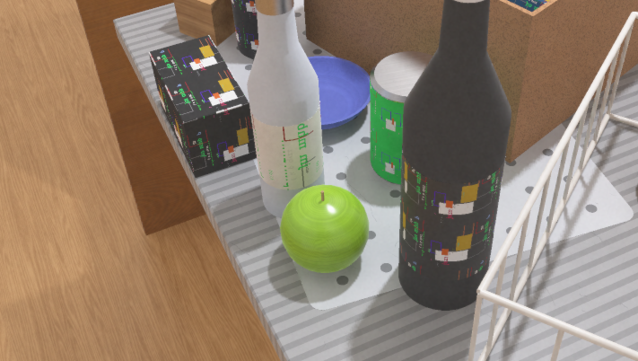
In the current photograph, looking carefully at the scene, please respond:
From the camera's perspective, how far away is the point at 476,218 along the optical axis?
616 mm

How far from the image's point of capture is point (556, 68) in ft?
2.541

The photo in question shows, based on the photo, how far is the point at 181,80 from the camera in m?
0.810

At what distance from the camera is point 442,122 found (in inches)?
21.91

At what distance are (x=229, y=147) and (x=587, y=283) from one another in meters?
0.353

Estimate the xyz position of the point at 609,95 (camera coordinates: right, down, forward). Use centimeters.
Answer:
(30.8, -9.0, 87.6)

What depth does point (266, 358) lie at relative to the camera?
1.516m

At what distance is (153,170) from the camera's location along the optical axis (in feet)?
5.375

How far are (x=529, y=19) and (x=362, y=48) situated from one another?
24.3 centimetres

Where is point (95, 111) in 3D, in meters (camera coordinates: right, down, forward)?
(-0.549, -0.169, 2.043)

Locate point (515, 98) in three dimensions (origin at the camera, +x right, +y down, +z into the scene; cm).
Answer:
(18.0, -7.5, 75.7)

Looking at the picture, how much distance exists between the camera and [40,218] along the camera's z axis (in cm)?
179.4

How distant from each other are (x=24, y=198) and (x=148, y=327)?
0.481 meters

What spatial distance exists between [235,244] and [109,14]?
761mm

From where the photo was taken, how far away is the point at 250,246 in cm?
75.1

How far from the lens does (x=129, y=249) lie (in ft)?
5.643
